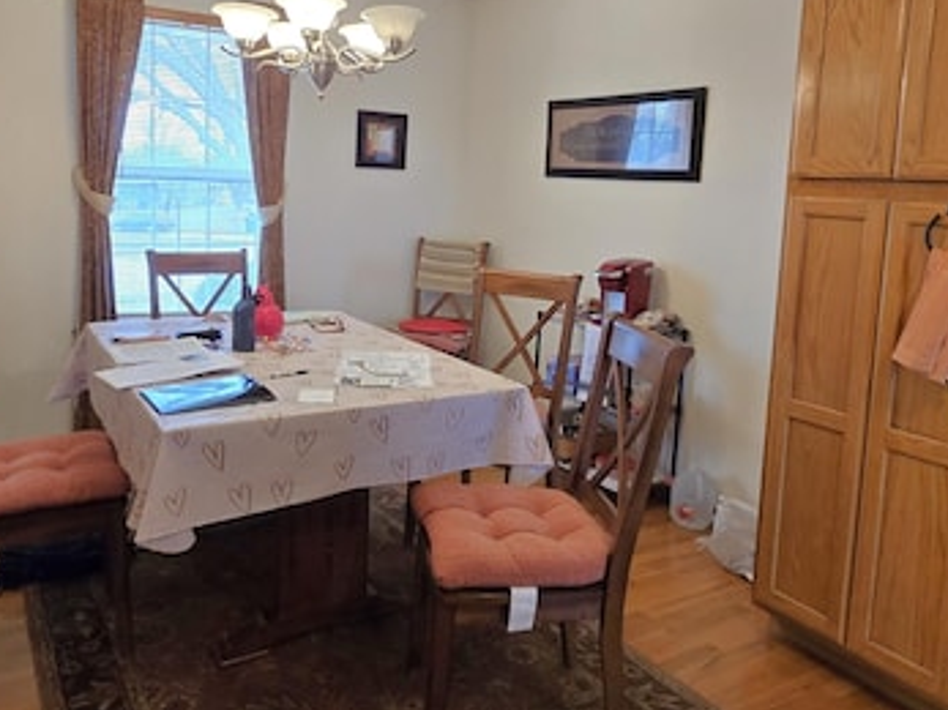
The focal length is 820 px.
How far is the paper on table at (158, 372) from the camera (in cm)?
225.0
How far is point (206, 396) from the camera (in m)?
2.05
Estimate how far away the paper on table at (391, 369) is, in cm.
236.6
